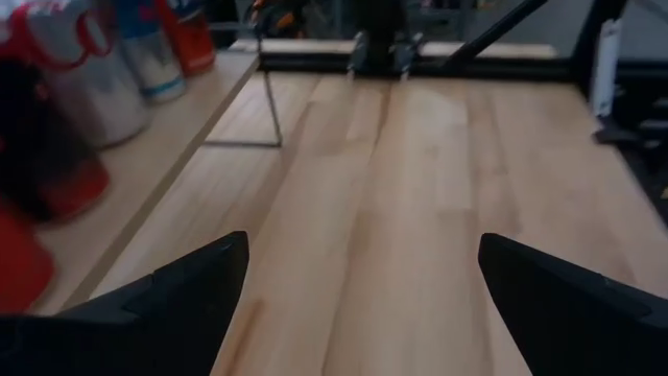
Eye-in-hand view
how much farther is point 483,139 compared to the shelf at 137,198
Use cm.
27.1

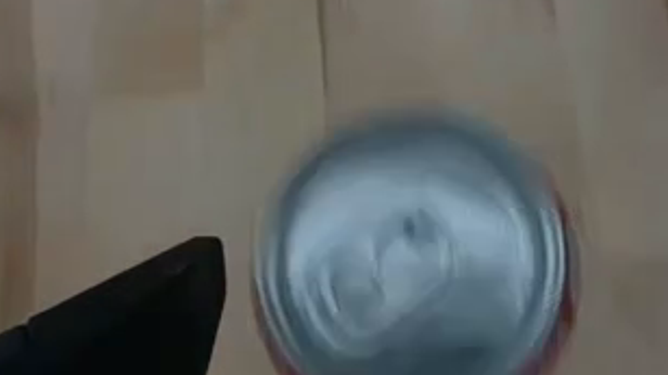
how much farther is point 248,248 compared to the upright red can at 415,274
Use cm.
13.7

